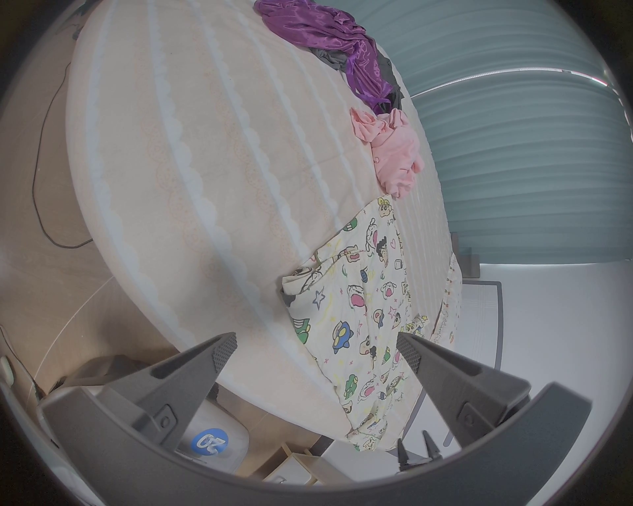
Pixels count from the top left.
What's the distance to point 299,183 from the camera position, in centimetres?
around 20.1 centimetres
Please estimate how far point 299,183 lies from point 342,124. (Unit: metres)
around 0.177 metres
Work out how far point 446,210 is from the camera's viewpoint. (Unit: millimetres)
around 1332 millimetres
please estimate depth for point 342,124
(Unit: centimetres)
around 26.6 centimetres
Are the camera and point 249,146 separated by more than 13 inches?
no
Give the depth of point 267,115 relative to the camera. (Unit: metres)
around 0.169 metres
